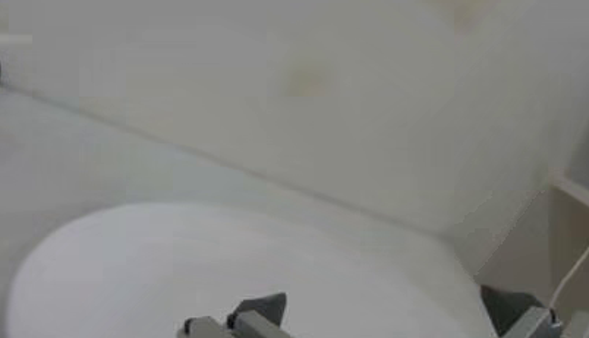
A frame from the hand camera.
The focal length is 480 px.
Along the camera's viewing axis, the spot at pixel (342,164) is 68.1 cm out.
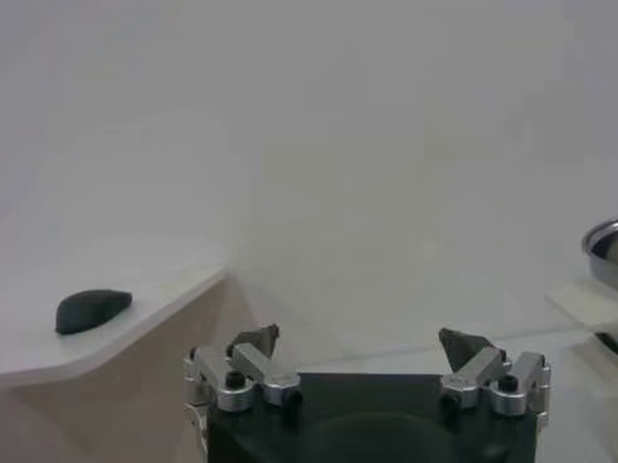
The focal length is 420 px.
Along the camera's viewing axis, the spot at pixel (263,306) is 73.5 cm out.
